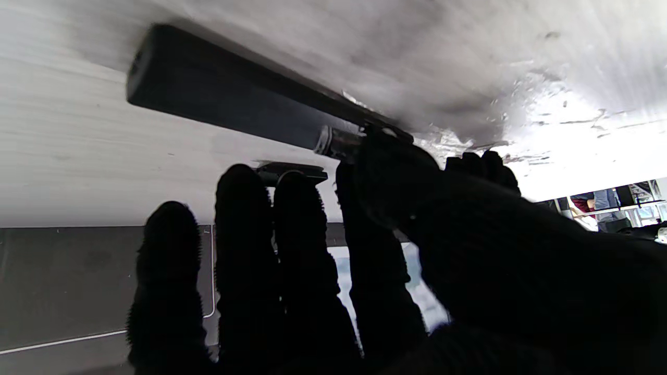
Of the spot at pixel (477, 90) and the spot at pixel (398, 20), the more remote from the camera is the spot at pixel (477, 90).
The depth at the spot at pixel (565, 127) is 21 centimetres.
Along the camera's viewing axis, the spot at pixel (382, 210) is 7 centimetres out.
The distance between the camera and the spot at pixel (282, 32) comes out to 9 centimetres.
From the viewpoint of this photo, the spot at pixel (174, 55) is 8 centimetres away.
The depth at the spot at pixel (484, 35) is 11 centimetres.
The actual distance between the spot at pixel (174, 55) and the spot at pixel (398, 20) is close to 7 centimetres.
